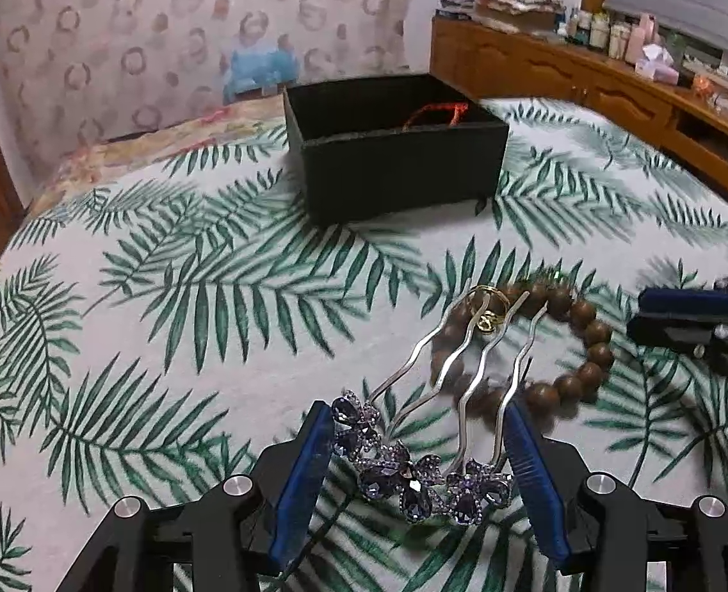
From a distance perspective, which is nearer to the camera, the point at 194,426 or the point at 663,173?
the point at 194,426

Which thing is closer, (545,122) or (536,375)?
(536,375)

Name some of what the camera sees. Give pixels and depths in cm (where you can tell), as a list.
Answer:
- brown wooden bead bracelet (575, 368)
- small gold ring (488, 316)
- wooden sideboard (613, 86): 102.6 cm

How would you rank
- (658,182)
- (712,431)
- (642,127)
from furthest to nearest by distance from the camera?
(642,127) → (658,182) → (712,431)

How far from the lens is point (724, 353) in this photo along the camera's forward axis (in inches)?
4.29

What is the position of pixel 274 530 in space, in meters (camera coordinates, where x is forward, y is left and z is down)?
(0.066, 0.019, 0.045)

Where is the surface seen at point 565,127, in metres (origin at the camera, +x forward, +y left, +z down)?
(0.365, -0.215, -0.190)

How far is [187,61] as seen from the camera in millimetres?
1588

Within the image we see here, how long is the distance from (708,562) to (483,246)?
20.1cm

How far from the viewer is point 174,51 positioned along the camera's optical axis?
152.3 cm

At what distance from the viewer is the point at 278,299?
19.8 cm

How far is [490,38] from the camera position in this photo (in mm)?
1512

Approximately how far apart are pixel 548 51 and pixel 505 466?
1665mm

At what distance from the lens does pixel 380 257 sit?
0.217m

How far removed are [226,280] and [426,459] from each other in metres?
0.148

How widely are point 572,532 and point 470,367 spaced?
0.351ft

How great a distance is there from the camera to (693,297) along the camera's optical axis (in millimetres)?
144

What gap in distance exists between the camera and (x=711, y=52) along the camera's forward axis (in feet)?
2.891
